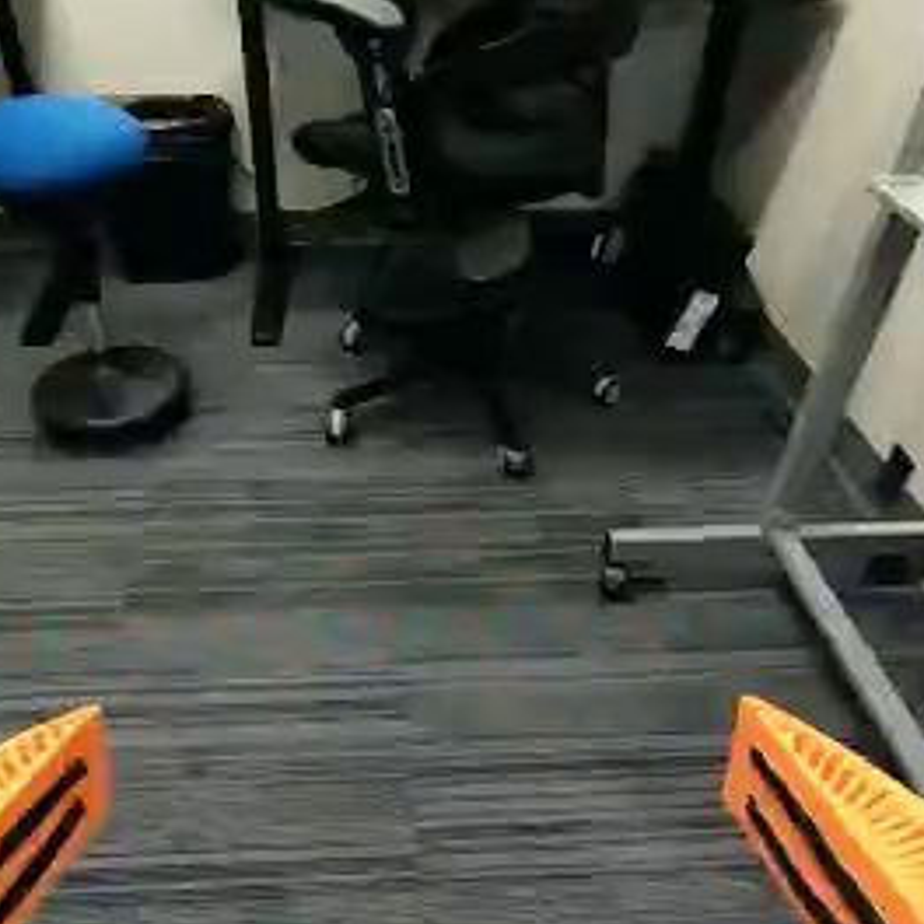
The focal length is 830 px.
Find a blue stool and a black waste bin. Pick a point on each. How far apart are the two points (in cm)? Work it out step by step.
Blue stool: pixel (43, 152), depth ≈ 129.4 cm
Black waste bin: pixel (176, 229), depth ≈ 216.2 cm
Offset in the image plane ≈ 20.4 cm
Depth offset = 216.2 - 129.4 = 86.8 cm
Total distance = √(offset in the image plane² + depth offset²) = √(20.4² + 86.8²) = 89.2 cm
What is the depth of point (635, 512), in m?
1.548
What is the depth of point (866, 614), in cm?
135.8
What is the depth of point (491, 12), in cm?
117.6
